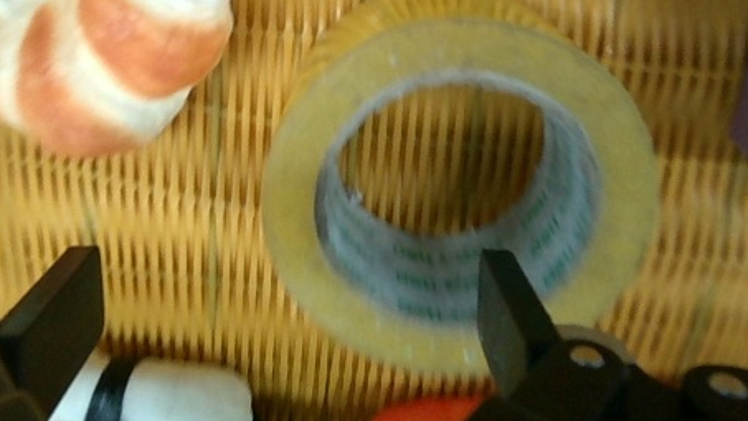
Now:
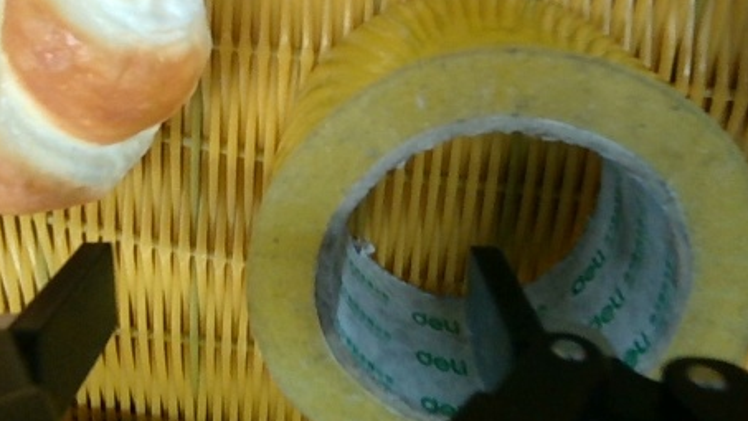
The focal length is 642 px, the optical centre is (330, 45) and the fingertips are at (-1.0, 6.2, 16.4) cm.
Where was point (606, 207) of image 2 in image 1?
[548, 156]
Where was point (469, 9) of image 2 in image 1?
out of view
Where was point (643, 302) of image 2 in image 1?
[570, 224]
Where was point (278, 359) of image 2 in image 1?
[284, 266]
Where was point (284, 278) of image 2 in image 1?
[290, 200]
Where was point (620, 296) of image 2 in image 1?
[555, 222]
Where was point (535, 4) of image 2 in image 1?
out of view
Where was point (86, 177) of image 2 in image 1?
[136, 127]
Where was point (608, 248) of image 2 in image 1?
[548, 189]
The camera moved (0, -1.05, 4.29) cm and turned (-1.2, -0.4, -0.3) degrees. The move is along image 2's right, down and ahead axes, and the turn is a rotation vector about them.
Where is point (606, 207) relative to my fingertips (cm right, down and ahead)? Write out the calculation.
In image 1: (548, 156)
Lens distortion: small
With the camera's turn undone = (548, 156) rotated by (1.2, 0.4, 0.3) degrees = (552, 144)
Disparity in y = 144 − 207 = -63 px
Pixels from centre = 144 − 45 = 99 px
Depth = (focal length × move down − pixels from centre × move ahead) ÷ disparity = (642 × (-1.05) − 99 × 4.29) ÷ (-63) = (-674.1 − 424.71) ÷ (-63) = -1098.81 ÷ (-63) = 17.4 cm
Right of the camera = (x − centre x) × depth ÷ focal length = (606 − 330) × 17.4 ÷ 642 = 7.5 cm
Down from the camera = (y − centre y) × depth ÷ focal length = (207 − 45) × 17.4 ÷ 642 = 4.4 cm
From the fingertips = (right, down, depth) − fingertips = (7.5, 4.4, 17.4) − (-1.0, 6.2, 16.4) = (8.5, -1.8, 1.0) cm
Between the fingers? no
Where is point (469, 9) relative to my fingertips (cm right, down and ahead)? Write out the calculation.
In image 1: out of view, so can't triangulate
Depth by eye ≈ 15.2 cm
Right of the camera = (x − centre x) × depth ÷ focal length = (469 − 330) × 15.2 ÷ 642 = 3.3 cm
Down from the camera = (y − centre y) × depth ÷ focal length = (9 − 45) × 15.2 ÷ 642 = -0.9 cm
From the fingertips = (right, down, depth) − fingertips = (3.3, -0.9, 15.2) − (-1.0, 6.2, 16.4) = (4.3, -7.1, -1.2) cm
Between the fingers? no
